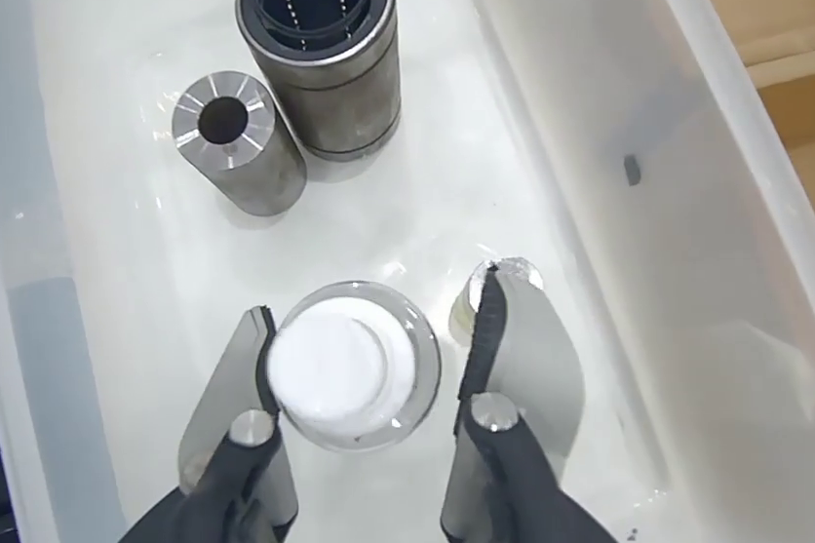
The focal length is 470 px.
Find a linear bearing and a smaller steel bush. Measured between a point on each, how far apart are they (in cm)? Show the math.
Linear bearing: at (325, 49), depth ≈ 14.8 cm
Smaller steel bush: at (237, 145), depth ≈ 16.4 cm
Gap in the image plane ≈ 4.2 cm
Depth gap = 16.4 - 14.8 = 1.6 cm
Distance = √(gap in the image plane² + depth gap²) = √(4.2² + 1.6²) = 4.5 cm
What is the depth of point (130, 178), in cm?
21.4
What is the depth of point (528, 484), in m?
0.076
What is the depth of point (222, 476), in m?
0.078
